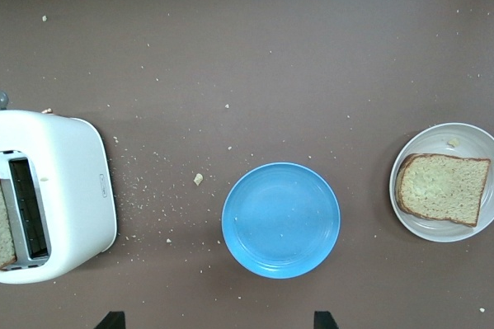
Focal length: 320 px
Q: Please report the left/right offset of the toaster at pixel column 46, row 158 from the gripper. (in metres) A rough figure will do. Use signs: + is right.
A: -0.23
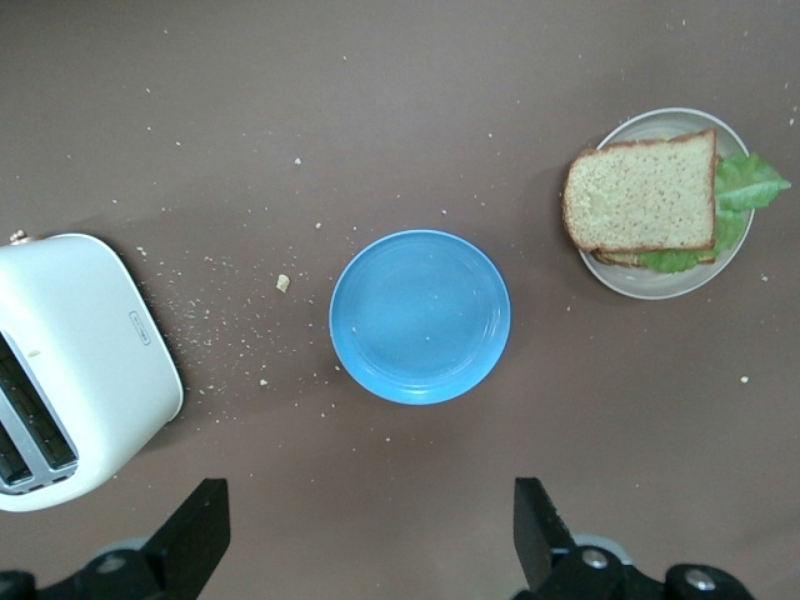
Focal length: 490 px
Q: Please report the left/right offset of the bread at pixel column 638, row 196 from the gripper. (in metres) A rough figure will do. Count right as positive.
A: +0.24
